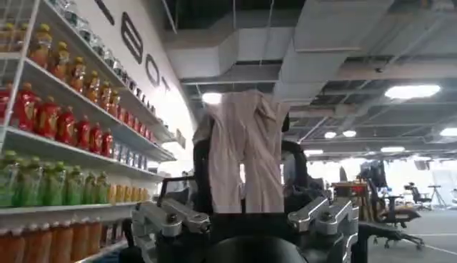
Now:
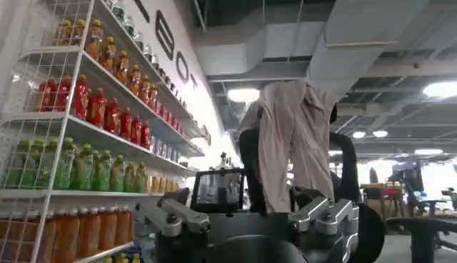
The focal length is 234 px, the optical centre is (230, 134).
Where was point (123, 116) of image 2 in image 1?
[80, 125]
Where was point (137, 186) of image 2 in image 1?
[98, 197]
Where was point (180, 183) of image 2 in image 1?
[151, 189]
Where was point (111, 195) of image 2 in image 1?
[65, 209]
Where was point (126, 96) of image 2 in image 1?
[82, 104]
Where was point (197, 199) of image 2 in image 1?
hidden
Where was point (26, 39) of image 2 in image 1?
out of view
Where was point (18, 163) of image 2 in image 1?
out of view
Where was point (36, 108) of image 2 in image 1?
out of view
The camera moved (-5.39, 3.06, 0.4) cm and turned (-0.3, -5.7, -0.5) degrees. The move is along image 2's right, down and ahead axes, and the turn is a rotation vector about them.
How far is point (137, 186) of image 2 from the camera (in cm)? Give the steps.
In image 1: (98, 197)
Lens distortion: small
With the camera's turn undone = (98, 197) rotated by (0.3, 5.7, 0.5) degrees = (127, 192)
Shift in x = 127 - 137 = -10 px
Pixels from centre = 127 - 230 = -103 px
Depth = (focal length * move right - pixels from centre * move ahead) / shift = (234 * (-5.39) - (-103) * 0.4) / (-10) = (-1261.26 - (-41.2)) / (-10) = -1220.06 / (-10) = 122.0 cm
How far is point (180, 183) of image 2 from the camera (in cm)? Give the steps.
In image 1: (151, 189)
Lens distortion: small
With the camera's turn undone = (151, 189) rotated by (0.3, 5.7, 0.5) degrees = (176, 186)
Shift in x = 176 - 180 = -4 px, too small to triangulate
Depth by eye ~ 189.5 cm
